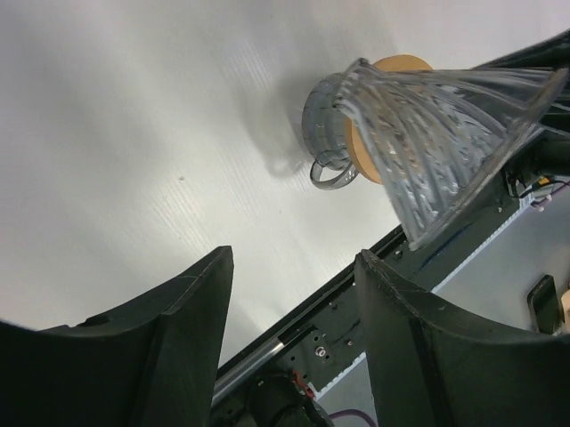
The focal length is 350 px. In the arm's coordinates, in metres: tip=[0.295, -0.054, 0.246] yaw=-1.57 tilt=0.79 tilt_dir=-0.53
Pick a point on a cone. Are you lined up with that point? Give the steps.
Cone: pixel (436, 116)
Where the gripper would land if it went straight down: (190, 191)
Offset right in the image ≈ 0.064 m
Offset up in the image ≈ 0.059 m
Image right, in the arm's axes = (cos(yaw), sin(yaw)) = (cos(-1.57), sin(-1.57)) = (0.001, -1.000)
Image up, in the arm's axes = (-sin(yaw), cos(yaw)) = (1.000, 0.001)
Move = offset right × image right + offset up × image up = 0.064 × (0.001, -1.000) + 0.059 × (1.000, 0.001) = (0.059, -0.064) m
New position = tip + move = (0.295, -0.054) + (0.059, -0.064) = (0.354, -0.118) m
Distance to move = √(0.059² + (-0.064)²) = 0.087 m
Lined up (within 0.02 m)? 0.087 ≥ 0.02, so no
